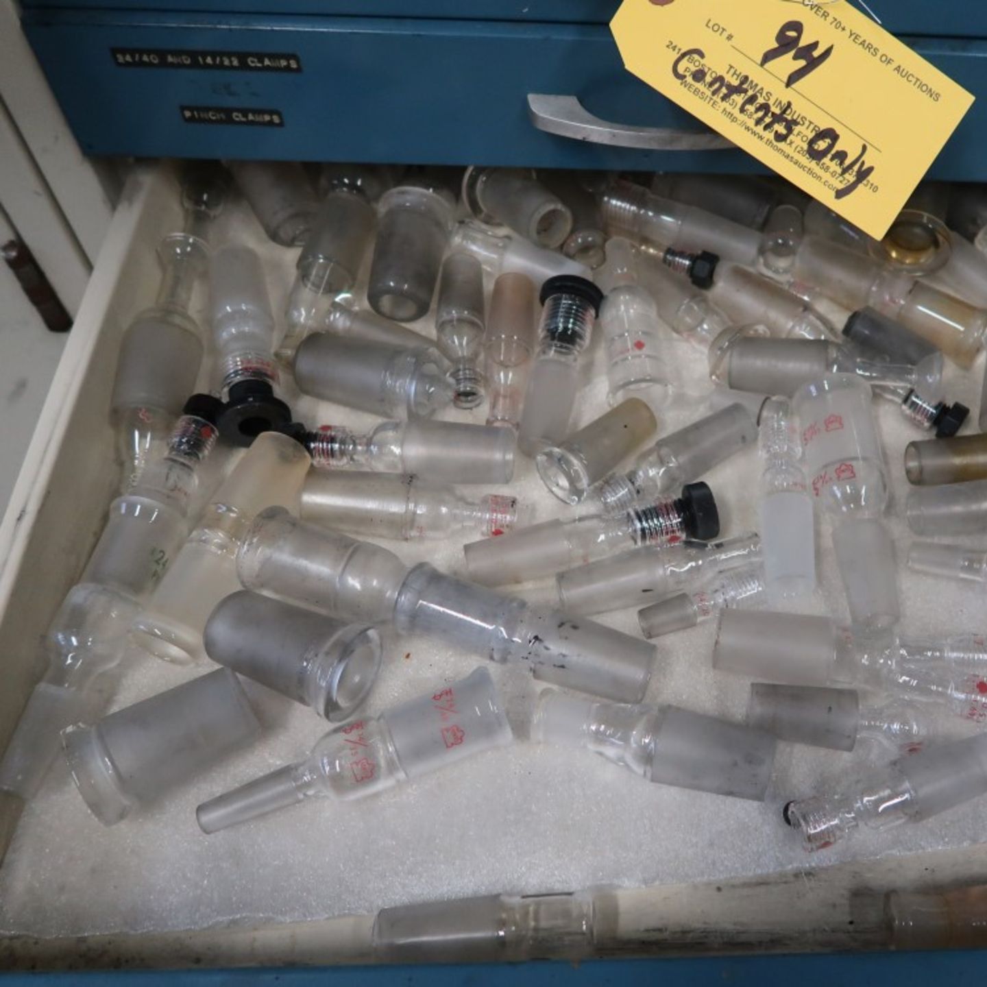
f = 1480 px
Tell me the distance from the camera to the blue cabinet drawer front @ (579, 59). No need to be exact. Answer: 21 in
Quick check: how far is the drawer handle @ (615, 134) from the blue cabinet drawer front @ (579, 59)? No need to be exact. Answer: 1 in
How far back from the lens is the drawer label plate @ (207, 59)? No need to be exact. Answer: 21 in
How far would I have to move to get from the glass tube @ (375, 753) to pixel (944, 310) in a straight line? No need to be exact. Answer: 11 in
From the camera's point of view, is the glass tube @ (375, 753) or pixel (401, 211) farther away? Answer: Pixel (401, 211)
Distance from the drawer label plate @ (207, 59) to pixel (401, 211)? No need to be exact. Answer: 4 in
